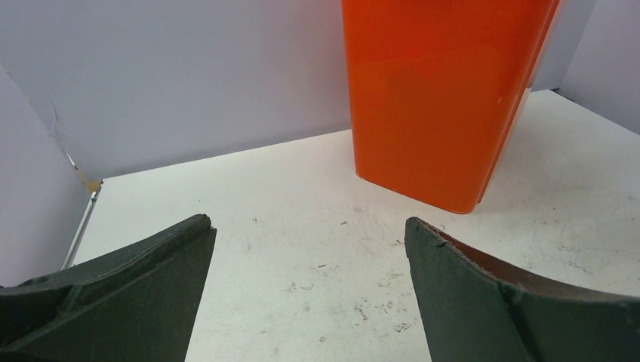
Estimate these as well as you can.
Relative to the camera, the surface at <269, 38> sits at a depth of 61.2 centimeters.
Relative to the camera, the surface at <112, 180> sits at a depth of 68.9 centimeters.
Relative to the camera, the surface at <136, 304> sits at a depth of 8.6 centimeters.
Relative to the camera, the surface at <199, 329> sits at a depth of 42.8 centimeters.
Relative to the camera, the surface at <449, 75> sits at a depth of 40.6 centimeters.
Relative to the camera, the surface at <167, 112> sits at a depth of 65.2 centimeters.
